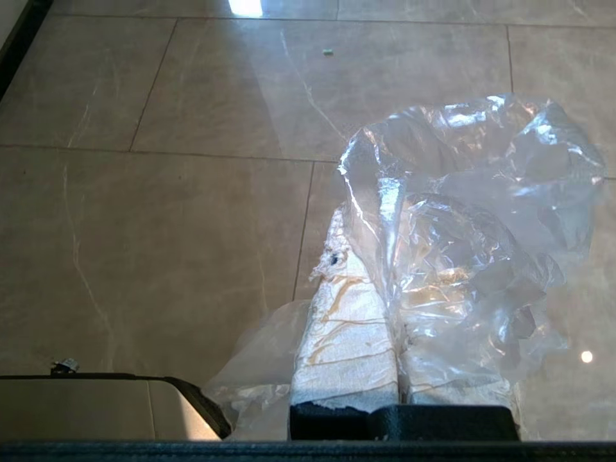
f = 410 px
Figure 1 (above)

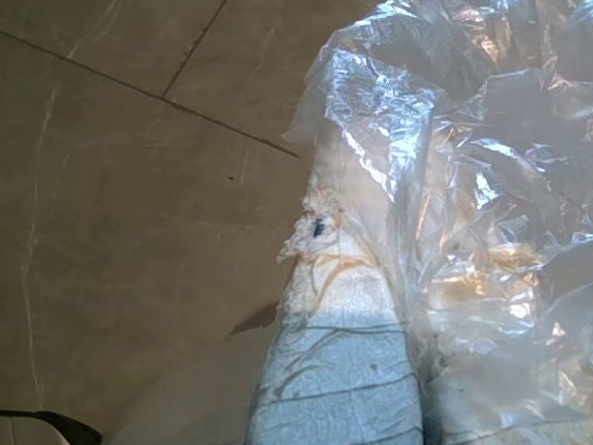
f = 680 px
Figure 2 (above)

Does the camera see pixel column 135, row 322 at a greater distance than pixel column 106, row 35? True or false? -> False.
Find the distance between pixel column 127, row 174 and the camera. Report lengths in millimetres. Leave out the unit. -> 814
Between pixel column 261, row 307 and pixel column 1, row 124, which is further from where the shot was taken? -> pixel column 1, row 124
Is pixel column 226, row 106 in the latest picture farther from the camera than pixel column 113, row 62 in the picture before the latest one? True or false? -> False.
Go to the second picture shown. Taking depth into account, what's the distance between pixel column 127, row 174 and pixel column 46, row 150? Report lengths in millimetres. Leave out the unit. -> 110
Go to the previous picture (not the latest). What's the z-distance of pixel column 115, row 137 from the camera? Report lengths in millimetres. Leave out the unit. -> 954
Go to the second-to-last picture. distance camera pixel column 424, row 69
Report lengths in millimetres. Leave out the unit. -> 924
